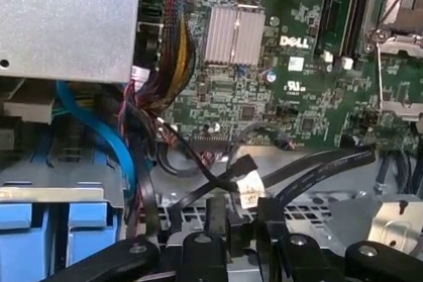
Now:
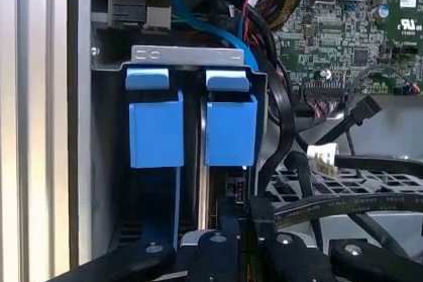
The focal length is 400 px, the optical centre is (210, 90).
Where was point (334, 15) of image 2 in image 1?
[227, 75]
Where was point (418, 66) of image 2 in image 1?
[298, 121]
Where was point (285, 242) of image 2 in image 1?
on the gripper
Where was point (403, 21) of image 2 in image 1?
[289, 83]
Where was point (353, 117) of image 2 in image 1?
[233, 171]
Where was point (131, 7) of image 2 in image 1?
[0, 137]
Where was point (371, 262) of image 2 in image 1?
on the gripper
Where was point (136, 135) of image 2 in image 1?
[0, 261]
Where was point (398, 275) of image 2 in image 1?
on the gripper
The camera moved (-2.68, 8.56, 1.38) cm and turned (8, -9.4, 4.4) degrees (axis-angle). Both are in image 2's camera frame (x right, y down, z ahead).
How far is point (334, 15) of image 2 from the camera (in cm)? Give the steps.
Match in image 1: (227, 75)
Lens distortion: small
With the camera's turn undone = (227, 75) rotated by (-8, 9.4, -4.4) degrees = (295, 127)
Disparity in y = 127 - 15 = 112 px
Pixels from centre = 127 - 90 = 37 px
Depth = (focal length × move down - pixels from centre × move ahead) / disparity = (400 × 8.56 - 37 × 1.38) / 112 = (3424 - 51.06) / 112 = 3372.94 / 112 = 30.1 cm
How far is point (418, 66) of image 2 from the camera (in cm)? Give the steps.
Match in image 1: (298, 121)
Lens distortion: small
With the camera's turn undone = (298, 121) rotated by (-8, 9.4, -4.4) degrees = (377, 171)
Disparity in y = 171 - 66 = 105 px
Pixels from centre = 171 - 90 = 81 px
Depth = (focal length × move down - pixels from centre × move ahead) / disparity = (400 × 8.56 - 81 × 1.38) / 105 = (3424 - 111.78) / 105 = 3312.22 / 105 = 31.5 cm
